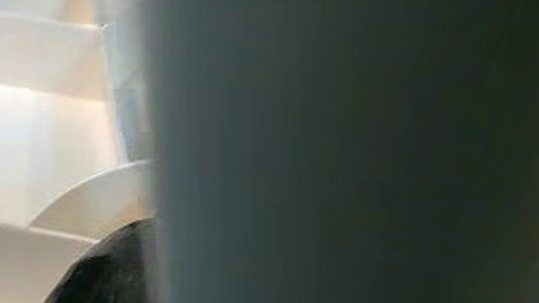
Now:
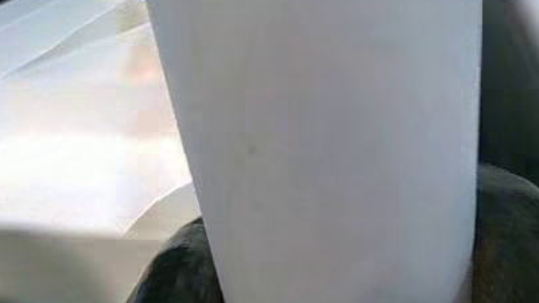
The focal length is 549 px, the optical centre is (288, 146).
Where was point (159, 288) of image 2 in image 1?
on the gripper
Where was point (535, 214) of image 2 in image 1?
on the gripper
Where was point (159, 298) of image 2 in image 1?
on the gripper
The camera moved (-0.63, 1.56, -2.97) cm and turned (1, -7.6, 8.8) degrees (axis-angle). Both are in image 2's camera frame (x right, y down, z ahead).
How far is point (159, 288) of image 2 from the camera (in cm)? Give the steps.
In image 1: it moves with the camera, so can't triangulate
Depth by eye ≈ 6.8 cm
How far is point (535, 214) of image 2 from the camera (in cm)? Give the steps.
In image 1: it moves with the camera, so can't triangulate
Depth by eye ≈ 6.8 cm
